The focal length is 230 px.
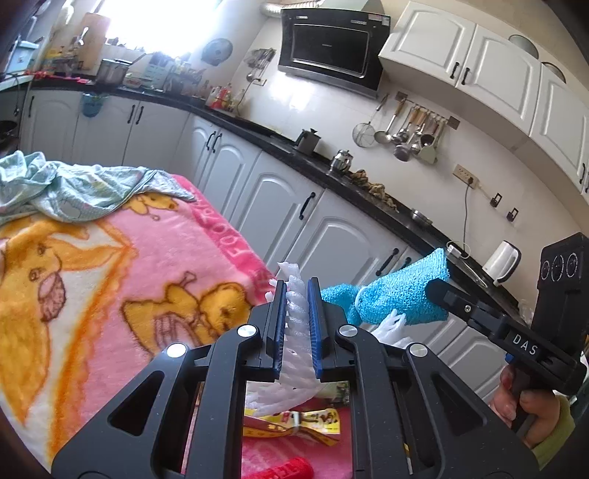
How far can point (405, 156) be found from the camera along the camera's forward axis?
3.921ft

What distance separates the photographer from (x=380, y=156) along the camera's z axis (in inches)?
50.40

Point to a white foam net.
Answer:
[295, 316]

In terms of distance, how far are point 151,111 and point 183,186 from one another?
3.586 ft

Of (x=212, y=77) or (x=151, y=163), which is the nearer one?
(x=151, y=163)

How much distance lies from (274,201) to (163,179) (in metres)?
0.555

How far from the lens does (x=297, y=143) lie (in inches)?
53.78

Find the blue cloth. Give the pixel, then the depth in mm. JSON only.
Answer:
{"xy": [398, 294], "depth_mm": 168}

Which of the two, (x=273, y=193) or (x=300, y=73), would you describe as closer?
(x=273, y=193)

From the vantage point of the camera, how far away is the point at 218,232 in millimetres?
489

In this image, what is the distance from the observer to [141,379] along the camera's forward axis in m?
0.049

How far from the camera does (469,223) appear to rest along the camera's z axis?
1018 mm

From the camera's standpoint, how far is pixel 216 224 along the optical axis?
501mm

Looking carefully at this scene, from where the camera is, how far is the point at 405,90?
112.2 centimetres

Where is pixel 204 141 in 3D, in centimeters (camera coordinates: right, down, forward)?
(-58.2, -60.2, 130.3)

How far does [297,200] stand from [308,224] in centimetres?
11.5

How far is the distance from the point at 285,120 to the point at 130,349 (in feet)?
5.802

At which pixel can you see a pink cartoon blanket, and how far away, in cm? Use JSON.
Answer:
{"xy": [110, 258], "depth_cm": 26.5}

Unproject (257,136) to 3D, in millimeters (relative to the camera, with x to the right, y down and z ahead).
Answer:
(-183, -489, 1059)

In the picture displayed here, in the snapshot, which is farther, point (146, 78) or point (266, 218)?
point (146, 78)
